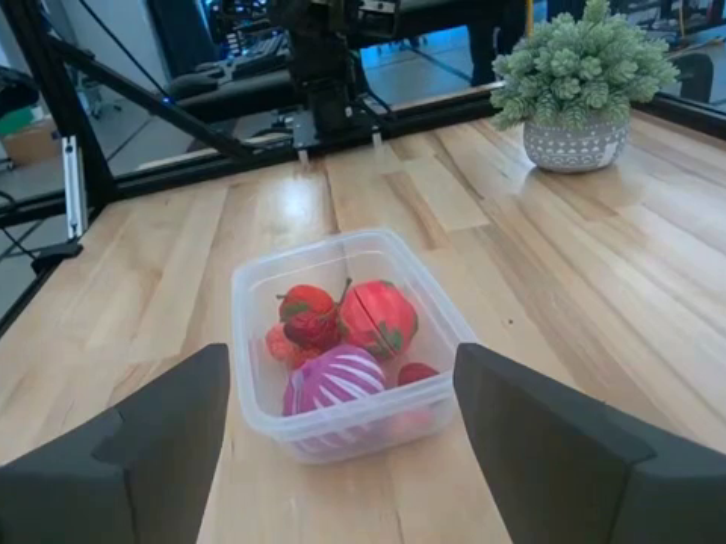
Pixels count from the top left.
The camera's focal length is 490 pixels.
Measured in the wrist cam image, the tupperware located at 322,437's vertical distance from the end effector's aim line is 10.3 cm down.
